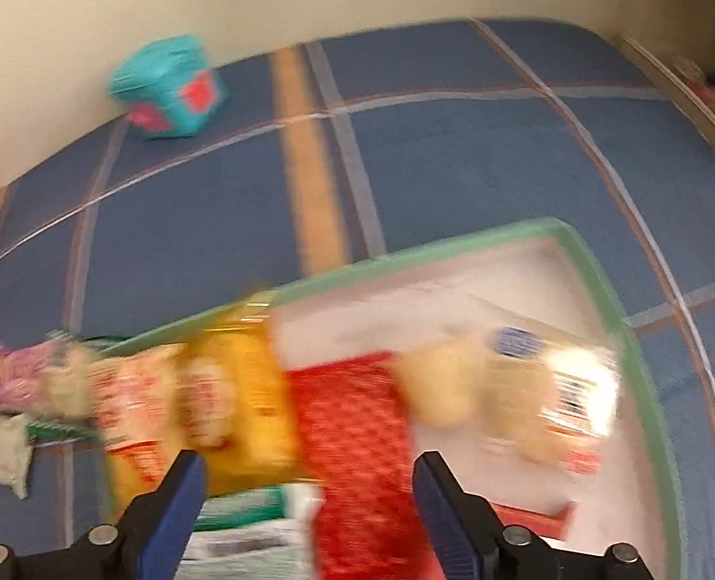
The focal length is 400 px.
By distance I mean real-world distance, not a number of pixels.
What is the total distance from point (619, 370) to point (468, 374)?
0.10 m

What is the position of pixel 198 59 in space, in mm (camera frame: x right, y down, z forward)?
(-138, -226, 309)

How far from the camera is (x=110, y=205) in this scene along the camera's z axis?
311 millimetres

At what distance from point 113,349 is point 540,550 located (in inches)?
9.27

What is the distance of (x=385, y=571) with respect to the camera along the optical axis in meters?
0.15

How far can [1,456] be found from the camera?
186mm

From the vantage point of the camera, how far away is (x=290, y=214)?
27.2cm

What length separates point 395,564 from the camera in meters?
0.15

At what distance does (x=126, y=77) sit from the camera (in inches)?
11.03

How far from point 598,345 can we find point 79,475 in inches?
13.47

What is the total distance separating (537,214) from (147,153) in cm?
34.9

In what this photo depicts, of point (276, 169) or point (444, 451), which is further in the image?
point (276, 169)

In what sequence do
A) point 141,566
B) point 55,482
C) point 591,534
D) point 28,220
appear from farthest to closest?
point 28,220, point 55,482, point 591,534, point 141,566

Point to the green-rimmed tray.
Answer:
(648, 386)

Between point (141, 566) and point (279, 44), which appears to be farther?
point (279, 44)

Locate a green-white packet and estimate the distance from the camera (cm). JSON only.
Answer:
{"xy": [249, 531], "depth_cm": 13.4}

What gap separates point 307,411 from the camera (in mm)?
194

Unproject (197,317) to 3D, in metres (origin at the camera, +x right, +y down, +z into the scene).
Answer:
(-0.088, 0.014, 0.208)

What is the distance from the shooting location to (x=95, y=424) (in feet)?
0.67
